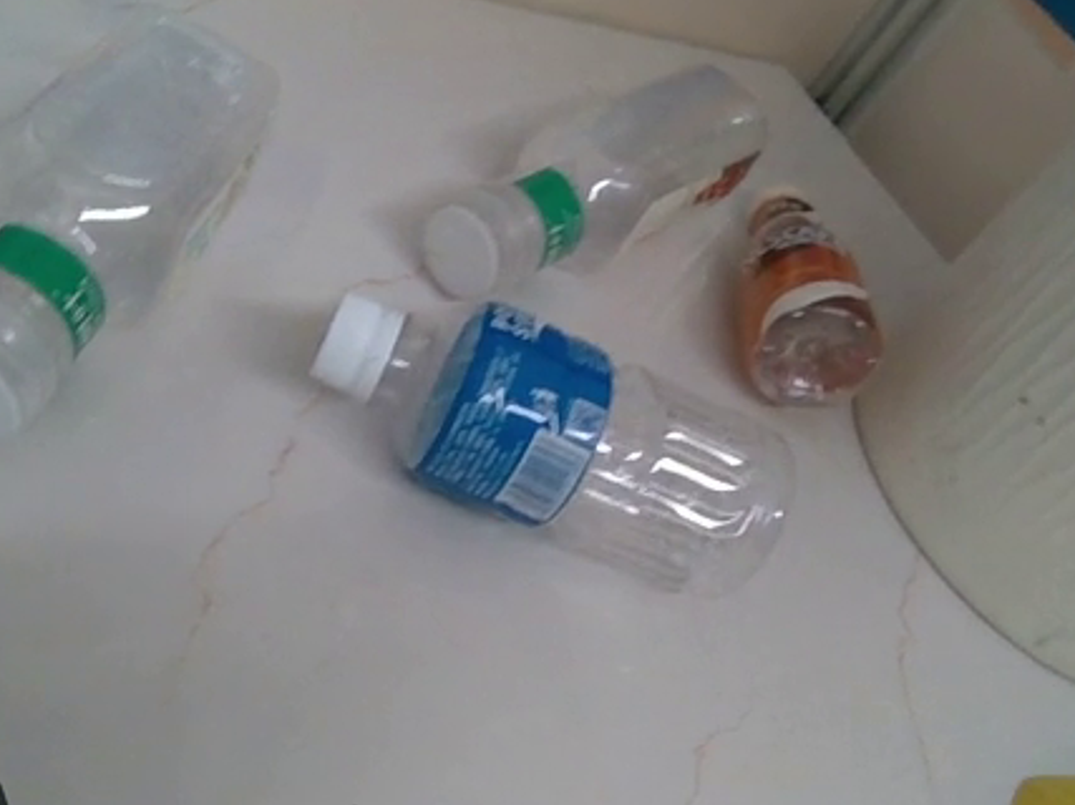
Prompt: Is the white cap at column 363, row 335 less broad than 2 in? Answer yes or no.
Response: yes

Prompt: The white cap at column 363, row 335 stays put; if you carried the small orange bottle there, would you move it right or left across the image?
Response: left

